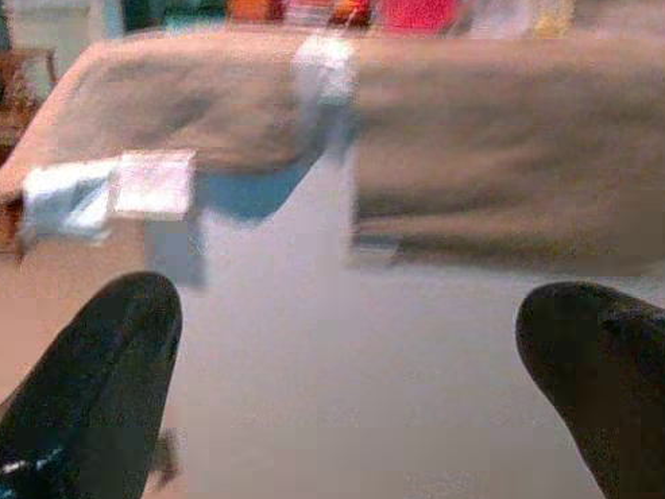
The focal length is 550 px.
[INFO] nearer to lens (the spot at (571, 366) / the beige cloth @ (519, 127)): the spot at (571, 366)
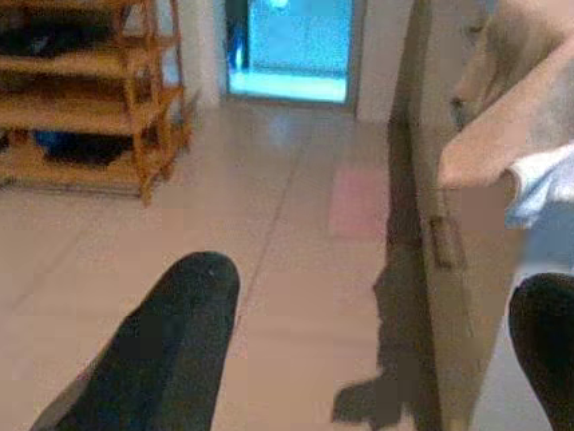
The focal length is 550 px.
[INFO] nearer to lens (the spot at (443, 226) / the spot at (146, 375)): the spot at (146, 375)
